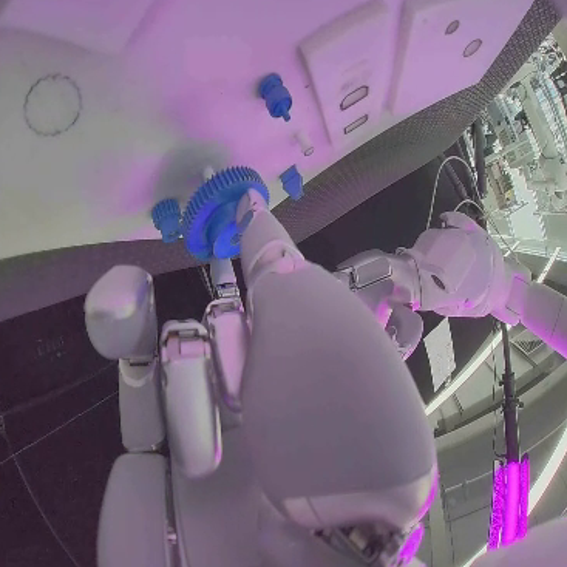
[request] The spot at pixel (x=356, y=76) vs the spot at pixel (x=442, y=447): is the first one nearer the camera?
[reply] yes
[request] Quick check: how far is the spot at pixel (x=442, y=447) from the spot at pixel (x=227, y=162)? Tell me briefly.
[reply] Best guess: 3.820 m.
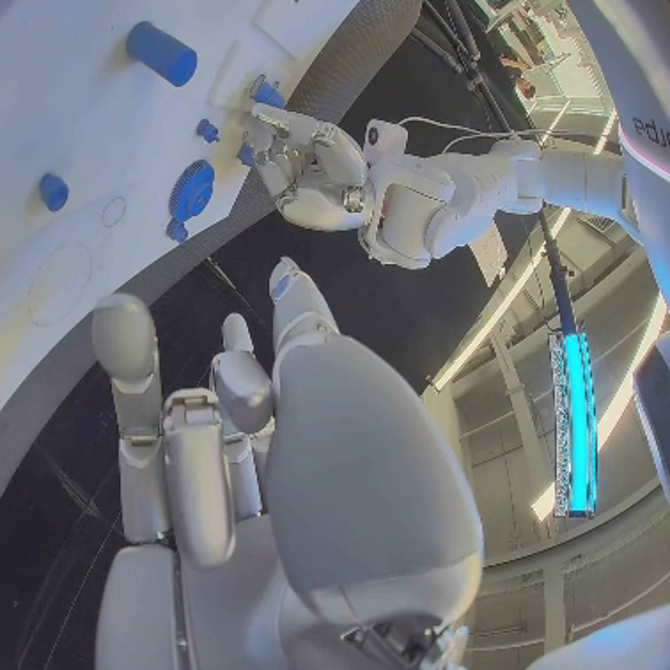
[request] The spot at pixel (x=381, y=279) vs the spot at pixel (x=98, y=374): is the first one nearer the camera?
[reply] no
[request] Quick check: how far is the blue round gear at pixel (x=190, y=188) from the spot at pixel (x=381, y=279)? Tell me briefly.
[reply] Best guess: 1.011 m.
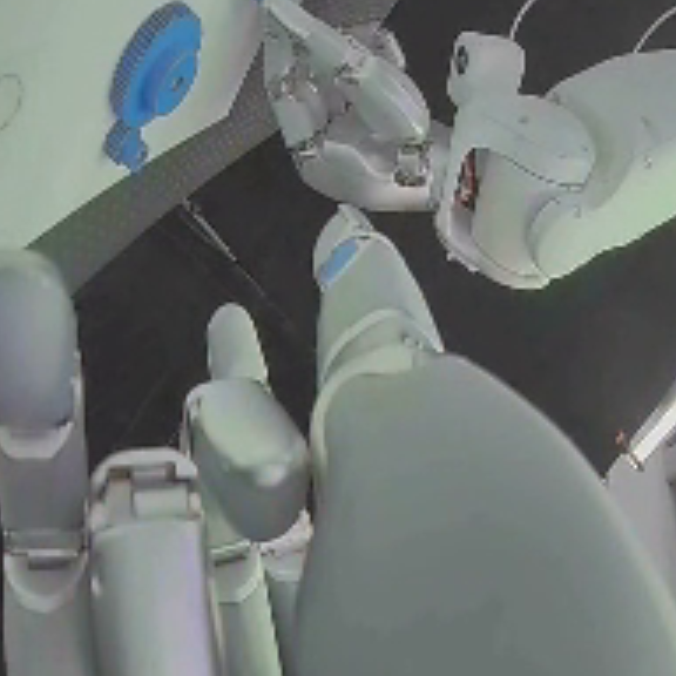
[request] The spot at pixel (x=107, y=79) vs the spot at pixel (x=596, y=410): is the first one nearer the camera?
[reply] yes
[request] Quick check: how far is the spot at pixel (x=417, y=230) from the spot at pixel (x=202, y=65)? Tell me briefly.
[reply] Best guess: 0.835 m.
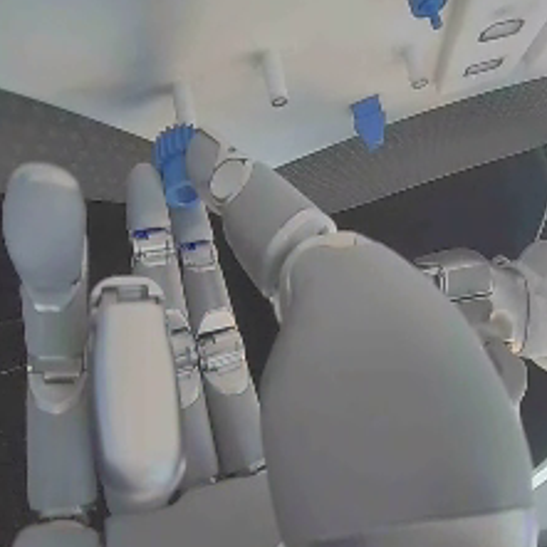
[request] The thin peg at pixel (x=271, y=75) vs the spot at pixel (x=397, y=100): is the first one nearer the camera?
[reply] yes
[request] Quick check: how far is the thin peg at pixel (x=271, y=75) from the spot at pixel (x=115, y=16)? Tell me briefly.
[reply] Best guess: 0.068 m.
